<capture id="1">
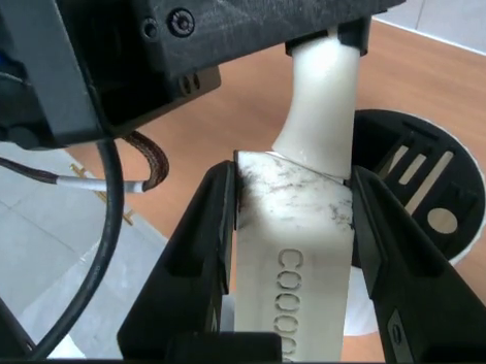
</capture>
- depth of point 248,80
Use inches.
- 23.8 in
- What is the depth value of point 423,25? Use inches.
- 22.0 in
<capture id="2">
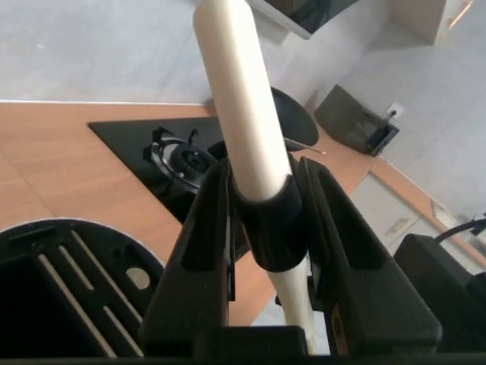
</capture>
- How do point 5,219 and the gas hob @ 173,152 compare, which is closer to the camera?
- point 5,219
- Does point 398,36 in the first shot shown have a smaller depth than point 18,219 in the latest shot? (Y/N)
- N
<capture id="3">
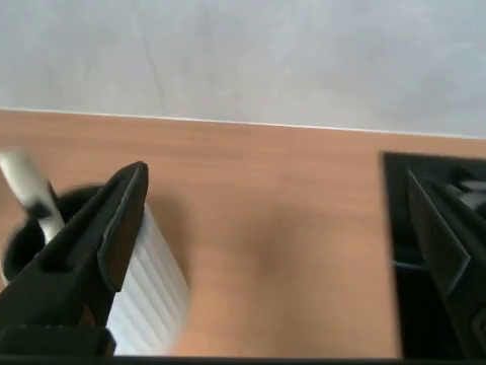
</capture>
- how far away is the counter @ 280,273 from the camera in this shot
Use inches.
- 18.6 in
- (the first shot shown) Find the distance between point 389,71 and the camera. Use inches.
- 21.7 in
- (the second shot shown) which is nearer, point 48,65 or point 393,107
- point 48,65
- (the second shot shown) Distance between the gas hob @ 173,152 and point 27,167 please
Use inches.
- 10.0 in
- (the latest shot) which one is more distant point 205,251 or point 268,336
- point 205,251
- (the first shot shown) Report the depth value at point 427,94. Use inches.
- 19.9 in
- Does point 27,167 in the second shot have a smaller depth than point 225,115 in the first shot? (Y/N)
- Y
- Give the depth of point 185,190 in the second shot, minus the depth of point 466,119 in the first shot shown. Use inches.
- 7.1 in
